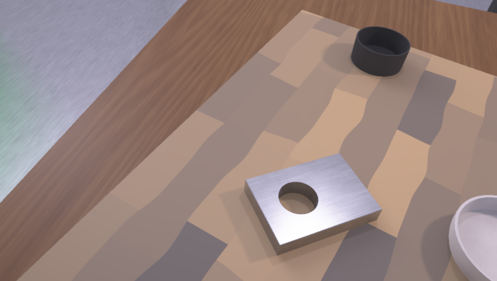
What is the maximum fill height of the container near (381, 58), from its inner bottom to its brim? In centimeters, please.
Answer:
3.0 centimeters.
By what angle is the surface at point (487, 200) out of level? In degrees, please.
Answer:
86°.
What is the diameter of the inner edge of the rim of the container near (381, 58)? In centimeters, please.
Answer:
7.1 centimeters.
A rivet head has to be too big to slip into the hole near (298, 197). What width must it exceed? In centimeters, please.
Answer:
3.8 centimeters.
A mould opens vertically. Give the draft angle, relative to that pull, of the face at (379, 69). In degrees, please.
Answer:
2°.
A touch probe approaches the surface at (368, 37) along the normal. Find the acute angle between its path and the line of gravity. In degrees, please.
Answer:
89°.
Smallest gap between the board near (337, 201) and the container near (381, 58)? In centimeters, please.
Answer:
18.4 centimeters.
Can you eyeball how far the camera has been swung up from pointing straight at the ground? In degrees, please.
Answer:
44°.
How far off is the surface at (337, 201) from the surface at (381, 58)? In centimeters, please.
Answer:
24.8 centimeters.
